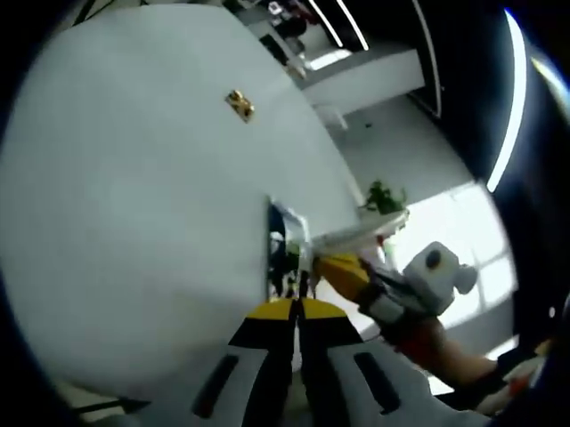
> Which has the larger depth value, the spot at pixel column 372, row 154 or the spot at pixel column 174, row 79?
The farther one is the spot at pixel column 372, row 154.
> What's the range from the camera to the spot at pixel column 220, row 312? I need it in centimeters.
14.5 centimetres.
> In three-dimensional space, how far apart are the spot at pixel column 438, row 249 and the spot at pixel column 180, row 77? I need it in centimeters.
Estimated: 39.3 centimetres.
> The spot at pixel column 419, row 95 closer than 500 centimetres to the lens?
yes
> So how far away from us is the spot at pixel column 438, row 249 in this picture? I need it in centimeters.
16.3 centimetres.
